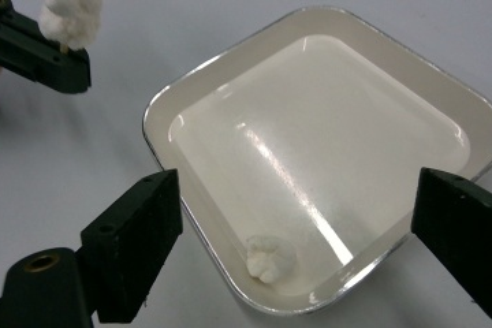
Which is wider when you consider the real objects, the white tray near (299, 129) or the cotton ball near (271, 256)? Answer: The white tray.
What should the robot do to move the white tray near (299, 129) to where the cotton ball near (271, 256) is? Give the distances along the camera's left/right, up/down and forward/back. Answer: 17 mm left; 61 mm down; 44 mm back.
